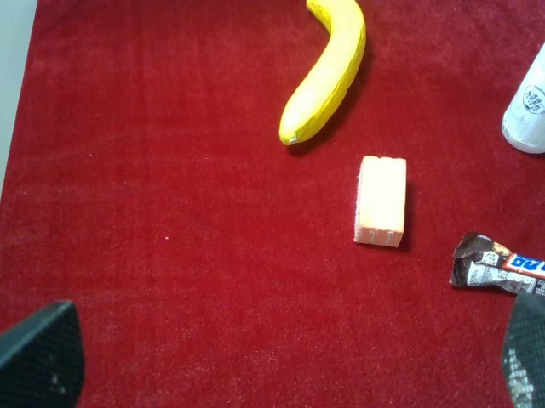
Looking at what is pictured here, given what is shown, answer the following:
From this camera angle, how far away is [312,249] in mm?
388

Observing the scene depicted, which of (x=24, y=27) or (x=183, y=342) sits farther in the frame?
(x=24, y=27)

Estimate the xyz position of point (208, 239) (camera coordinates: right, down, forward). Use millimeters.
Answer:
(-48, 30, 395)

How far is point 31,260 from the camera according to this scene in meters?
0.389

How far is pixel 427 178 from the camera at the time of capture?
0.416 m

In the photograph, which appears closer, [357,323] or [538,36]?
[357,323]

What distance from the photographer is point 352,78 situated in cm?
45.0

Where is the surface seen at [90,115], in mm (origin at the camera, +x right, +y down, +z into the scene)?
(-159, -75, 458)

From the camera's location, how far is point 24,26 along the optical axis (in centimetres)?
51.0

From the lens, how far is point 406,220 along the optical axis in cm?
39.8

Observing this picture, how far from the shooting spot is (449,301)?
36.6cm

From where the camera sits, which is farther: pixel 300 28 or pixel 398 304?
pixel 300 28

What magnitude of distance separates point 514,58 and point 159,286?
0.374 m

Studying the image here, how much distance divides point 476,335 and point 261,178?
0.195m

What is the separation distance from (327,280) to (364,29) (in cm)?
23.1

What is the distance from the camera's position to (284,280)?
37.6 centimetres

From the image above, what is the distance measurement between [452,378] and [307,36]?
12.89 inches

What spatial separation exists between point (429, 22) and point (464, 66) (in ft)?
0.205

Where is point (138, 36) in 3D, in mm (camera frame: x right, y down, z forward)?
(-129, -160, 507)

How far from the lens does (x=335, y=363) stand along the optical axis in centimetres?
34.5

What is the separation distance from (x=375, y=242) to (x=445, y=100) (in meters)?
0.158
